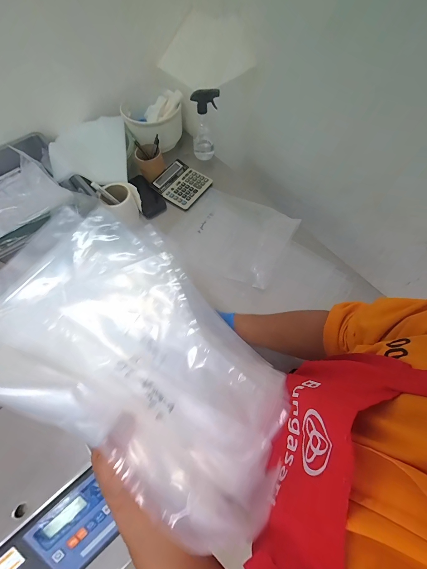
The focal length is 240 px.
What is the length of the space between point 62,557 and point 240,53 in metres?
1.34

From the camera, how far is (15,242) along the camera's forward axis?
584 mm

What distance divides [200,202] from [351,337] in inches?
23.38

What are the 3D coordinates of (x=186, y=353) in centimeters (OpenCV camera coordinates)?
(-3.0, 7.9, 27.5)

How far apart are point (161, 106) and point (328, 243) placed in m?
0.79

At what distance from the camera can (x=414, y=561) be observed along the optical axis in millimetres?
140

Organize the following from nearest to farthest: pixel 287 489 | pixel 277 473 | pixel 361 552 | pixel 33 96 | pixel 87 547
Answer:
pixel 361 552 → pixel 287 489 → pixel 277 473 → pixel 87 547 → pixel 33 96

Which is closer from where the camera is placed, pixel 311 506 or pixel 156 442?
pixel 311 506

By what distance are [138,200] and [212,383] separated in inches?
25.26

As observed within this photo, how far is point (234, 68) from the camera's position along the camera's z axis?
0.89 metres

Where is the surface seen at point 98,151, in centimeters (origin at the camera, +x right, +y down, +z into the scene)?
(-42.8, -49.5, 90.1)

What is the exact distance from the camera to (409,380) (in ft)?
0.70

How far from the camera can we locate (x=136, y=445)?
263mm

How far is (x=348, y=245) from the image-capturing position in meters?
0.95

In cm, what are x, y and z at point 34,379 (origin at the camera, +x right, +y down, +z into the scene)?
(-17.3, 9.1, 23.4)

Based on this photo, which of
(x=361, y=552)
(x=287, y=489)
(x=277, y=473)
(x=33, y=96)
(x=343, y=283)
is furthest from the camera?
(x=33, y=96)

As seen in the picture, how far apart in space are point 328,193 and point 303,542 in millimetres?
864

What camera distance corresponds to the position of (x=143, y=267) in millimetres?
283

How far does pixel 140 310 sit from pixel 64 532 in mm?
450

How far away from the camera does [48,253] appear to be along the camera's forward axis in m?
0.28

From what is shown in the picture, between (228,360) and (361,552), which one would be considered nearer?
(361,552)

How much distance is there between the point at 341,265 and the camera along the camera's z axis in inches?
26.86
